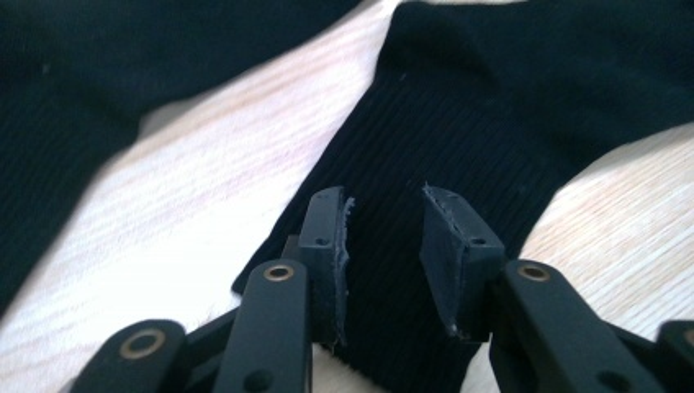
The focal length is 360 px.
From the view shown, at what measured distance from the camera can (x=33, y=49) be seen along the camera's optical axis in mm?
135

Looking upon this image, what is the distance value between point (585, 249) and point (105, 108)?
0.182 meters

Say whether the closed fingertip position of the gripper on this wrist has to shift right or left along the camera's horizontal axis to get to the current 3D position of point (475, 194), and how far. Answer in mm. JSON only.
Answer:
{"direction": "right", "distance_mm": 30}

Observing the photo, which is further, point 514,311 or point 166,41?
point 166,41

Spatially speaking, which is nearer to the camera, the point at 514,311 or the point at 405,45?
the point at 514,311

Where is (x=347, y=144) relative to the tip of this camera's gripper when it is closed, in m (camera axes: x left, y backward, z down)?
(0.009, -0.004, -0.025)

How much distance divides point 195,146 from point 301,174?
1.62 inches

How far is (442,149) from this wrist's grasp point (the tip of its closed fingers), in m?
0.031

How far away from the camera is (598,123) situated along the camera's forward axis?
0.406 ft

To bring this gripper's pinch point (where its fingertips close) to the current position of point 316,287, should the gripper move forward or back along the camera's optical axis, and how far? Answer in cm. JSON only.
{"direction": "back", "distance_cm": 3.8}

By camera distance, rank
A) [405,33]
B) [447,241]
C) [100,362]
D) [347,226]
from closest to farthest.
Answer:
1. [100,362]
2. [447,241]
3. [347,226]
4. [405,33]

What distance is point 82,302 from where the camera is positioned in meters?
0.112

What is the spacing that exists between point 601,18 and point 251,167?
15.5cm

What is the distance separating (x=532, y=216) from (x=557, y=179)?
19 mm

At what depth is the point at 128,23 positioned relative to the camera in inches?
5.61

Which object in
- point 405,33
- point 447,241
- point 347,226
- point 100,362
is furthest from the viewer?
point 405,33

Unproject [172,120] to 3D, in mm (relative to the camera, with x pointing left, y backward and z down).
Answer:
(66, -135, -29)

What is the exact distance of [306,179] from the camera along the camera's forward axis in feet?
0.419

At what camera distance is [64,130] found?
12.9 centimetres

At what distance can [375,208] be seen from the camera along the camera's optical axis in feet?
0.348

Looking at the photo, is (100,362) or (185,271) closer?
(100,362)

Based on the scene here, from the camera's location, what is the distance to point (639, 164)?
0.443 ft

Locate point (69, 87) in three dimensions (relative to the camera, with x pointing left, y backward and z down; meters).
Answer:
(0.105, -0.133, -0.041)

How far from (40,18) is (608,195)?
22.8 cm

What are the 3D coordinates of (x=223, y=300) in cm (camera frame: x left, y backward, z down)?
(4.0, -11.4, 3.3)

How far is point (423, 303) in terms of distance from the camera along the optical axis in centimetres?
9.6

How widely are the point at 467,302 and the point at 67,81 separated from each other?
0.159 metres
